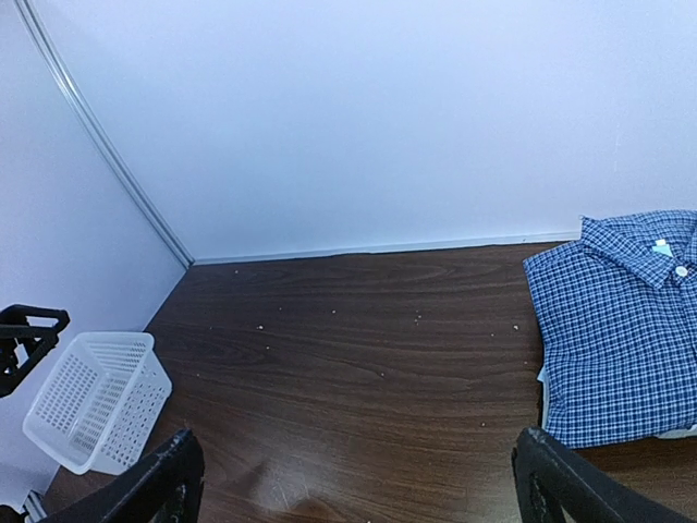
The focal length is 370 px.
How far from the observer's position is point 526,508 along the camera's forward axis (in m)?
0.080

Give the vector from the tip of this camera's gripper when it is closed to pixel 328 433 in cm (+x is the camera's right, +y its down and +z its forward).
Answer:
(-3.3, 16.0, 32.9)

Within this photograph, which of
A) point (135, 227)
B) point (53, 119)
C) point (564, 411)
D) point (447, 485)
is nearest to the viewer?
point (564, 411)

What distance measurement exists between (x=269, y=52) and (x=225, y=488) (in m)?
0.620

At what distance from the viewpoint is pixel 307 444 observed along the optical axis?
41.9cm

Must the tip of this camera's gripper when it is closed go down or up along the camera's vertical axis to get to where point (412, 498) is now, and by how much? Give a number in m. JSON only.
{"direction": "down", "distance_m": 0.193}

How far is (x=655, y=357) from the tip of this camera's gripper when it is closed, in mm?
271

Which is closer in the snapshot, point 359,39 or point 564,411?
point 564,411

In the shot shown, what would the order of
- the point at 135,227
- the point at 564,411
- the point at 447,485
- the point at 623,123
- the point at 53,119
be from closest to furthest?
the point at 564,411 < the point at 447,485 < the point at 623,123 < the point at 53,119 < the point at 135,227

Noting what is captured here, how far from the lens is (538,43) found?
1.196 feet

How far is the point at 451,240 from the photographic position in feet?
2.007

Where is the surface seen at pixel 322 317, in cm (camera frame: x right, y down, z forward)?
(-4.9, 9.2, 58.2)

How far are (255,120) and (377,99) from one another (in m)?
0.219

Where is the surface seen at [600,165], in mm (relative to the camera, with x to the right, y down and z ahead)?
(354, -135, 437)

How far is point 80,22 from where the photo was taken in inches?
20.18

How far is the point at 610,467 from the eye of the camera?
260 millimetres

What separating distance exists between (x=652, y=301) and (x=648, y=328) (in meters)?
0.027

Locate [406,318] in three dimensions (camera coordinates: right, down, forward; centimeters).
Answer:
(7.5, 8.4, 51.6)

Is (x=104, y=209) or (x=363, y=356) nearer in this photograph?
(x=363, y=356)

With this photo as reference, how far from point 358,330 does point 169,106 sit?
54.9 cm

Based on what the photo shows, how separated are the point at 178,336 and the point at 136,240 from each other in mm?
318

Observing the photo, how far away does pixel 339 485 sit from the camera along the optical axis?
0.363m

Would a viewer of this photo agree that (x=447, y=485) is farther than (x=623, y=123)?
No

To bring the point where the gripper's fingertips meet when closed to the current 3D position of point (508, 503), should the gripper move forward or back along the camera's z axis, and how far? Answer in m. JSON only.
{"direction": "forward", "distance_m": 0.190}

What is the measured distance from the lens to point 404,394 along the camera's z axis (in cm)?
42.7

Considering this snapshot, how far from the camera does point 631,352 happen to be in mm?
241

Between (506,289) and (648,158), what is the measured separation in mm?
291
